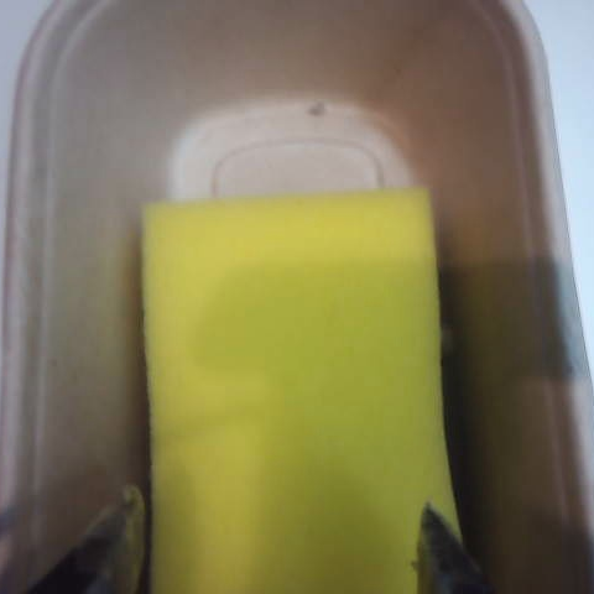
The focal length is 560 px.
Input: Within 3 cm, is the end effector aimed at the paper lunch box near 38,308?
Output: No.
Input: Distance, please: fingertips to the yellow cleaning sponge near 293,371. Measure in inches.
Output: Approx. 1.3 in.
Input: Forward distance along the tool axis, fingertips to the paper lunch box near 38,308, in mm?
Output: Approx. 33 mm.
